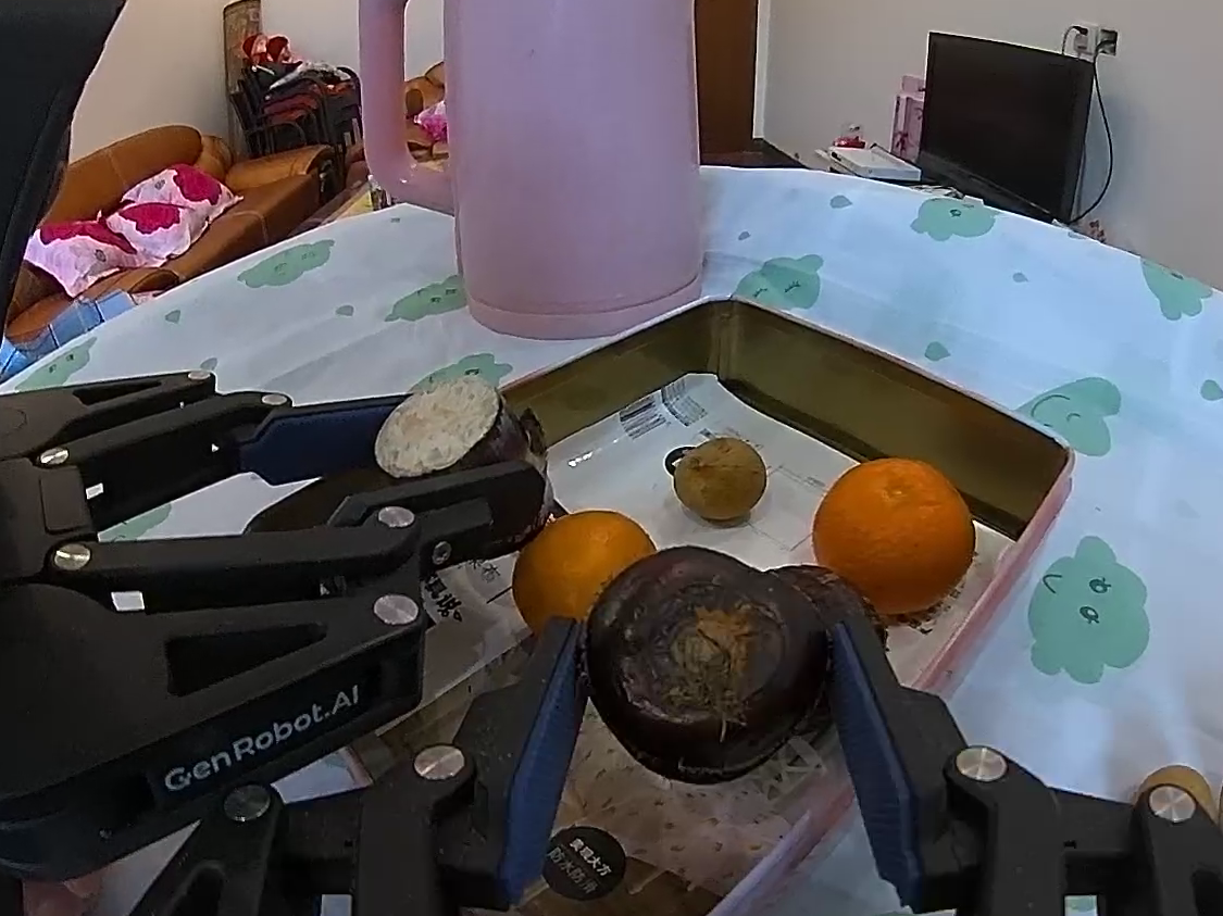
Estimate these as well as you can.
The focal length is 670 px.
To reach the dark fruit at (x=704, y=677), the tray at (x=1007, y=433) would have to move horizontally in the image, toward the left.
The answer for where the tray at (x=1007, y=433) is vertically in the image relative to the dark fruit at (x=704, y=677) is up.
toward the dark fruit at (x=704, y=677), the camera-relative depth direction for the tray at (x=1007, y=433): closer
